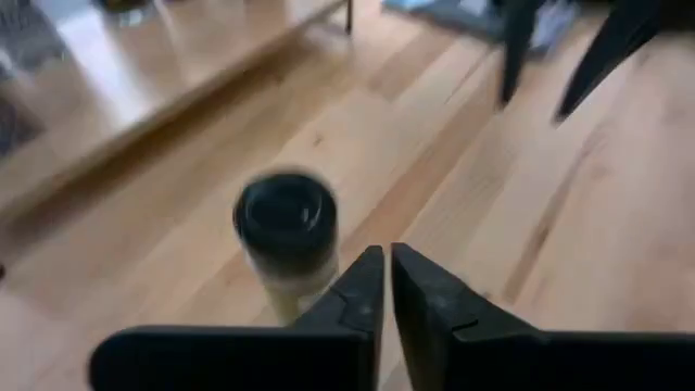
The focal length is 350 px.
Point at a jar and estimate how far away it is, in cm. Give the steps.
Pixel: (285, 235)
Opposite edges: (251, 261), (337, 218)
Size in the image = √((337 - 251)² + (261 - 218)²) = 96 px
Real size ≈ 4.3 cm
Depth = focal length · real size / size in the image = 350 · 4.3 / 96 = 15.7 cm
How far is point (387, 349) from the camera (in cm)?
22.8
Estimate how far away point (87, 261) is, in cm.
26.3
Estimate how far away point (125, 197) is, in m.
0.298
